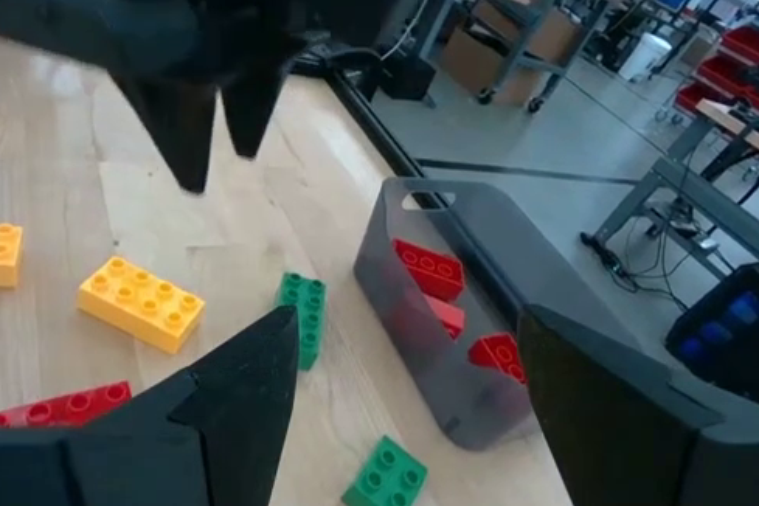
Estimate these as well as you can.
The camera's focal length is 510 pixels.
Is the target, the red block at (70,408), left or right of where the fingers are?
Left

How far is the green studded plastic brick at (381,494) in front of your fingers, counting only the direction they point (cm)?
Approx. 10.2 centimetres

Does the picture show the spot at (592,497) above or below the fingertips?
Below

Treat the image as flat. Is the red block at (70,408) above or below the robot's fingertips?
Below

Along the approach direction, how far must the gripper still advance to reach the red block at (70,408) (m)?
Approx. 0.092 metres

